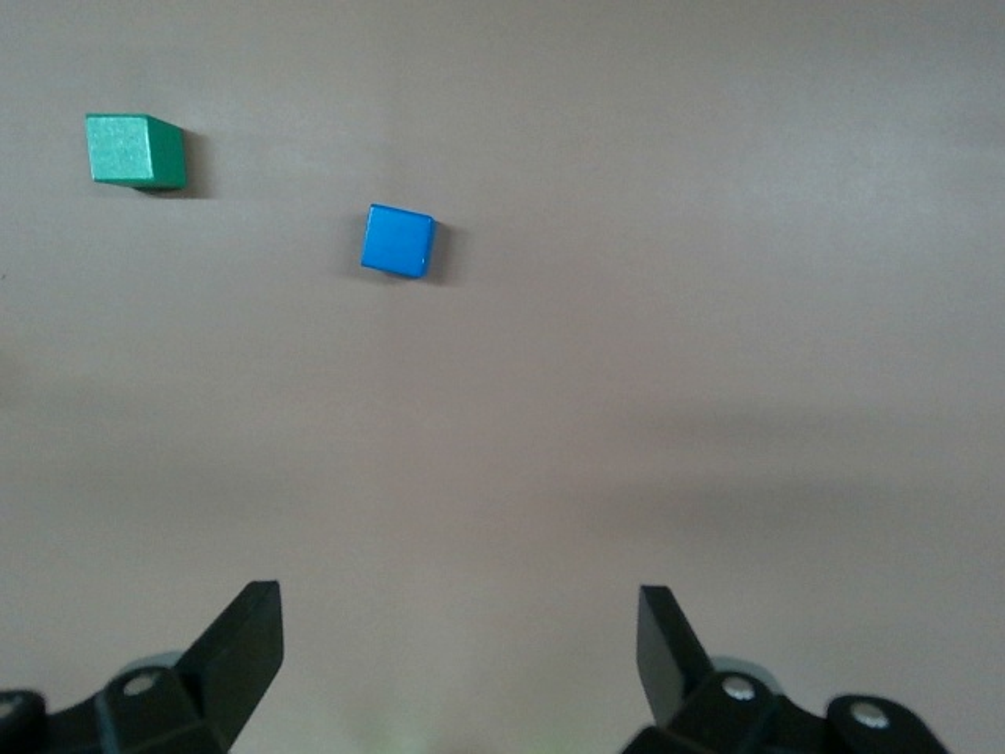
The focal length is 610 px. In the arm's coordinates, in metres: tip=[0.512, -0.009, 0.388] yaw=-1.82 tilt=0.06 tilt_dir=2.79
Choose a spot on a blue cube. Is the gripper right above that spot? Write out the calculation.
Blue cube: pixel (399, 234)
Going straight down, the gripper lands at: (492, 371)
Gap right in the image ≈ -0.072 m
Gap up in the image ≈ 0.119 m
Image right, in the arm's axes = (cos(yaw), sin(yaw)) = (cos(-1.82), sin(-1.82)) = (-0.247, -0.969)
Image up, in the arm's axes = (-sin(yaw), cos(yaw)) = (0.969, -0.247)
Move = gap right × image right + gap up × image up = -0.072 × (-0.247, -0.969) + 0.119 × (0.969, -0.247) = (0.133, 0.040) m
Goal = tip + move = (0.512, -0.009) + (0.133, 0.040) = (0.645, 0.031) m
Length of the move = √(0.133² + 0.040²) = 0.139 m
Lined up (within 0.02 m)? 0.139 ≥ 0.02, so no
